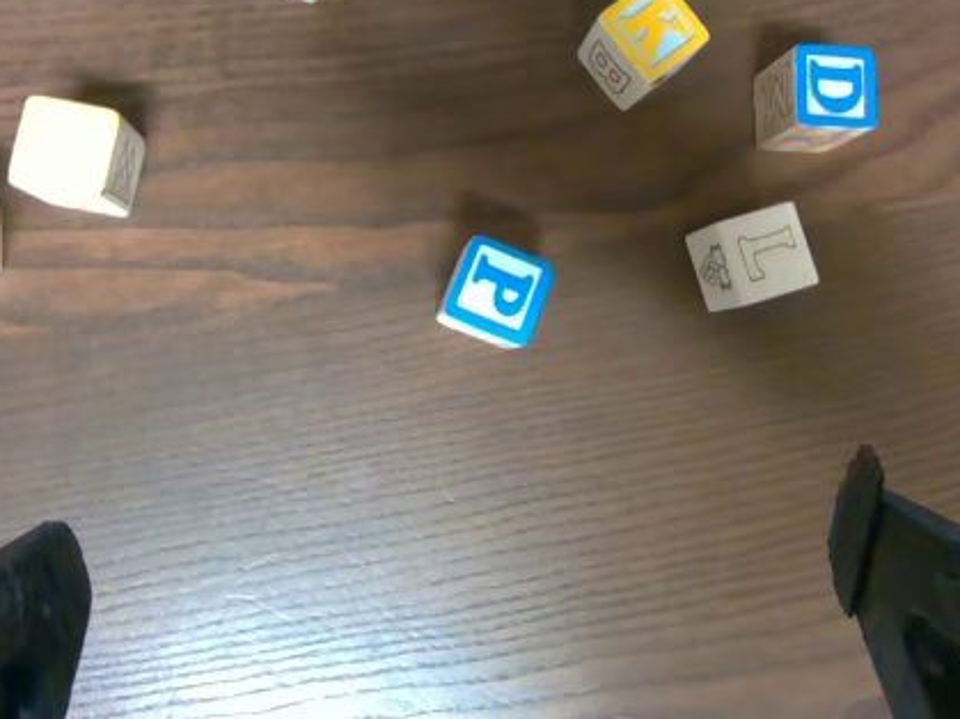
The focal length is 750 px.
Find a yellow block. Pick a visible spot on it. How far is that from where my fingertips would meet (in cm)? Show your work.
Where the fingertips would meet: pixel (444, 576), depth ≈ 9.5 cm
Yellow block: pixel (661, 33), depth ≈ 26.2 cm
Forward = object depth - fingertip depth = 26.2 - 9.5 = 16.7 cm
Right of the fingertips ≈ 7.6 cm
Down from the fingertips ≈ -13.1 cm
Distance = √(forward² + right² + down²) = √(16.7² + 7.6² + (-13.1)²) = 22.5 cm
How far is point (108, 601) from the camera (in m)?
0.253
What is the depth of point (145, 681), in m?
0.252
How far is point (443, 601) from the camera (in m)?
0.264
